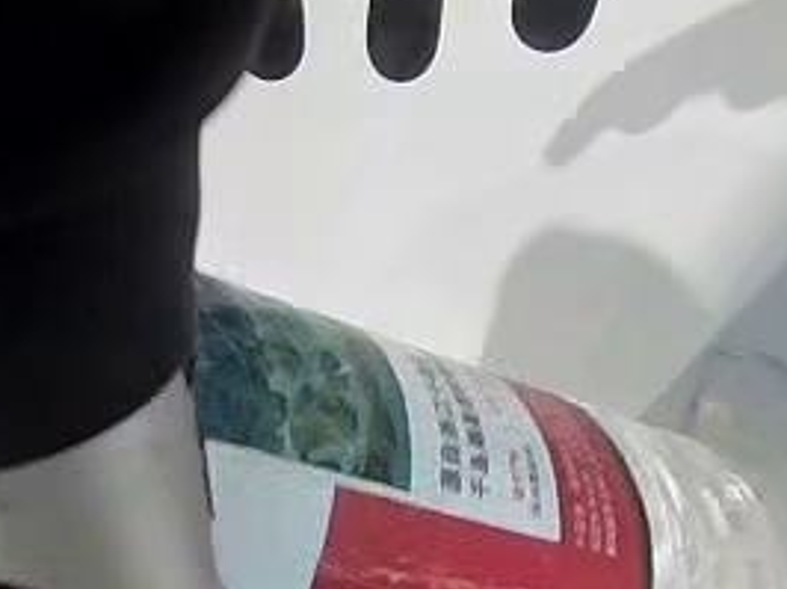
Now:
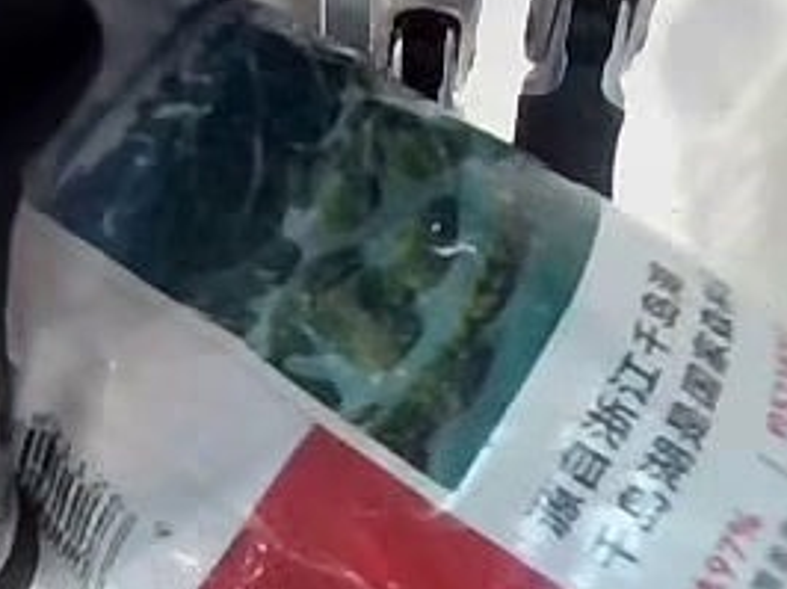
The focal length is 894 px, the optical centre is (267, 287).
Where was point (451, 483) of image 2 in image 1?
moved
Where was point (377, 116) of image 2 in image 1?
moved
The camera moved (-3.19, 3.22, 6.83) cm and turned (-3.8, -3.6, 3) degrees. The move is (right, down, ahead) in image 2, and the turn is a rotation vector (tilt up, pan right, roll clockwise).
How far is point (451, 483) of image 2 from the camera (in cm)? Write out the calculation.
Same point in image 1: it moved, so can't triangulate
Estimated depth: about 7.6 cm
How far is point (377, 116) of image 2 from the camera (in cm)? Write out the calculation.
Same point in image 1: it moved, so can't triangulate
Estimated depth: about 8.9 cm
